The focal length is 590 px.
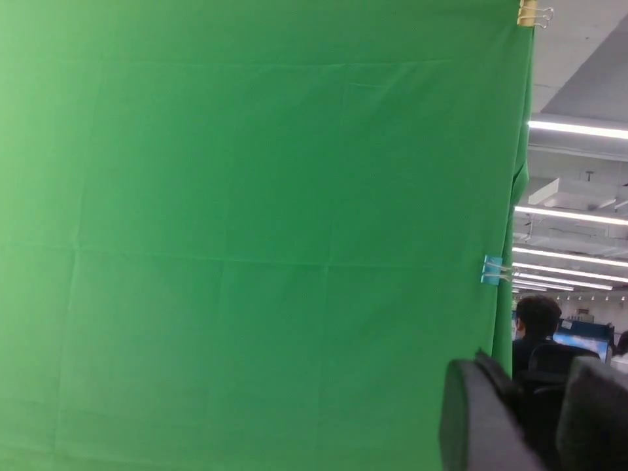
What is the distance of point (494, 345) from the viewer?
0.594m

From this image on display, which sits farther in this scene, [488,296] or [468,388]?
[488,296]

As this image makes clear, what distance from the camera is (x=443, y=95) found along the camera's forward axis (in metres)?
0.620

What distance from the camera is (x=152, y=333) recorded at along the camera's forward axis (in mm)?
647

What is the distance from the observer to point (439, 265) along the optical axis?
1.994 ft

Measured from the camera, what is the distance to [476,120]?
0.613 meters

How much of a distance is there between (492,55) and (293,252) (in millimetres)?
288

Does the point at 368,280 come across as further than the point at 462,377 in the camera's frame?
Yes

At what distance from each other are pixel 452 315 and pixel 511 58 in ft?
0.882

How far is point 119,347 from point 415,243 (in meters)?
0.342

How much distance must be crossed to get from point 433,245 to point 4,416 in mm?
515

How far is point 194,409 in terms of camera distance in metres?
0.637

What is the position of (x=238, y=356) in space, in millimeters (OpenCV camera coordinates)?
(-81, 130, 633)

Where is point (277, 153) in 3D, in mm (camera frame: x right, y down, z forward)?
(-39, -88, 639)

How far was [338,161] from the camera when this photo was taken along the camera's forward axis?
0.630 metres

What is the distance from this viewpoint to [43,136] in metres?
0.678

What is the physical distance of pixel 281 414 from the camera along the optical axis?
2.044ft

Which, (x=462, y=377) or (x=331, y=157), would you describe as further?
(x=331, y=157)

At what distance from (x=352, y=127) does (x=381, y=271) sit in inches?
6.11

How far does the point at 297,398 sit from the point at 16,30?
52.8 centimetres

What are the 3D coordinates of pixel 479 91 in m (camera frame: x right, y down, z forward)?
(0.169, -0.147, 0.615)
